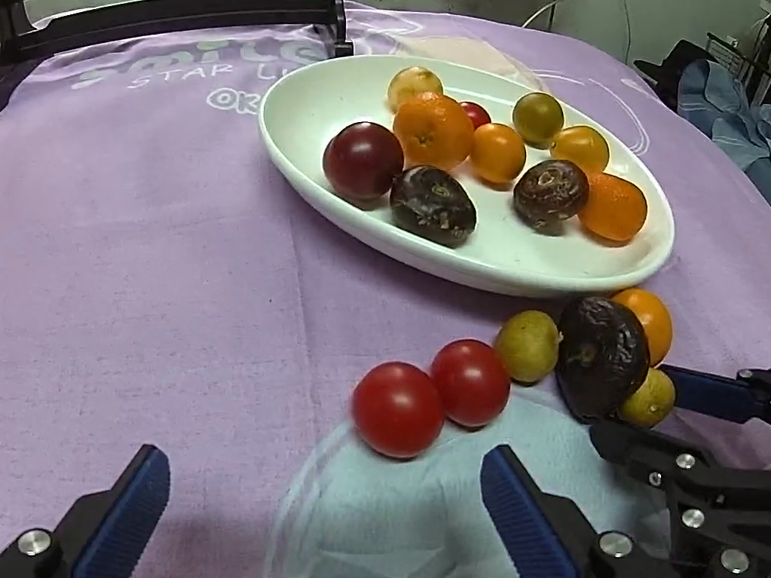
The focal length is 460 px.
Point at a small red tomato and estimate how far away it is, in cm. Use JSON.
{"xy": [472, 381], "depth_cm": 14.8}
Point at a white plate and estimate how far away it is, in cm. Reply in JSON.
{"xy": [313, 102], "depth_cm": 27.7}
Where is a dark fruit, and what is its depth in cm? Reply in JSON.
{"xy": [601, 351], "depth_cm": 14.7}
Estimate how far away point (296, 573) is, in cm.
12.5
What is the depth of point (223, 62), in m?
0.34
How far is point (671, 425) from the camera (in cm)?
15.9
